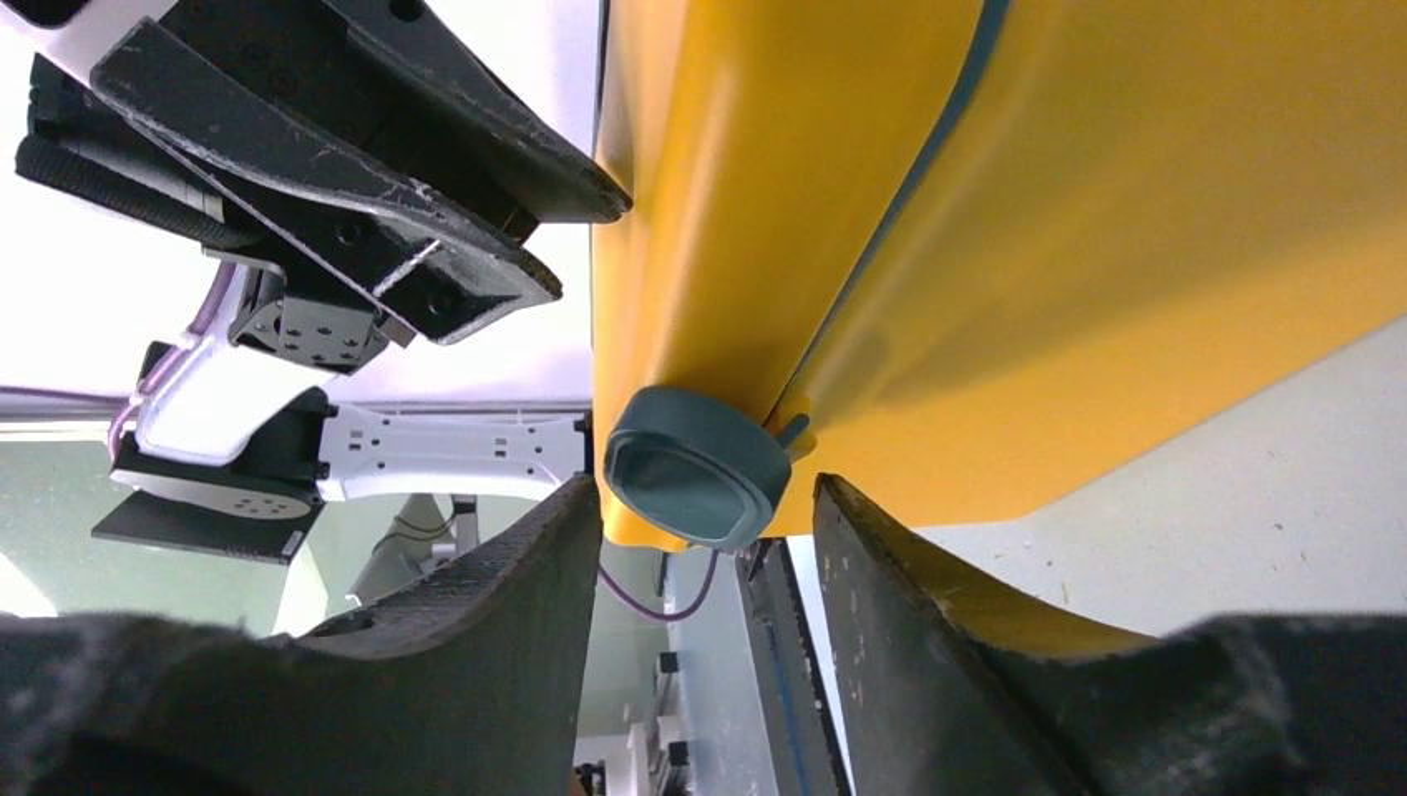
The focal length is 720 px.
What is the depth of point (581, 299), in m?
0.880
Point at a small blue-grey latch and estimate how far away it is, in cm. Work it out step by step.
Pixel: (696, 463)
Endpoints: (617, 428), (775, 507)
Size in the image = √((775 - 617)² + (507 - 428)²) = 177 px
Actual size ≈ 3.2 cm
Depth = focal length · actual size / size in the image = 720 · 3.2 / 177 = 13.0 cm
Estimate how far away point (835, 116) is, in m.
0.077
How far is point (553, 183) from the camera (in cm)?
17.6
